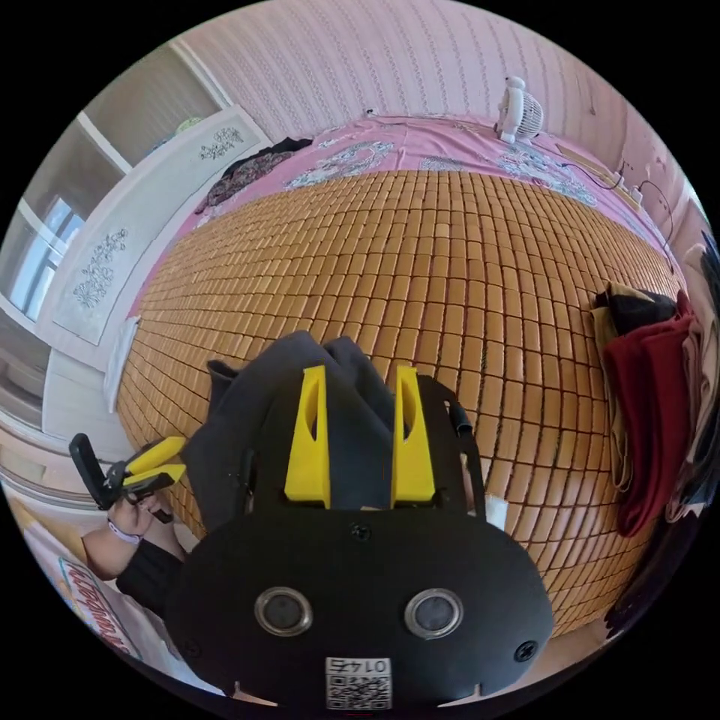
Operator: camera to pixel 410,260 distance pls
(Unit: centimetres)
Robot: Somewhere near 35.1 cm.
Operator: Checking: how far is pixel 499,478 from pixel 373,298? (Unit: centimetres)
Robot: Looks like 33.3 cm.
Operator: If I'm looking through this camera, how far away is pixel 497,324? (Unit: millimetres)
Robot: About 272 mm.
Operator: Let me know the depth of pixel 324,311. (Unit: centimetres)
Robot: About 37.1 cm.
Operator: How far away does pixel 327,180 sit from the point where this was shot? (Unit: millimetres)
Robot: Roughly 581 mm from the viewpoint.
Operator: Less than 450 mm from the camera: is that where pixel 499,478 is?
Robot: yes
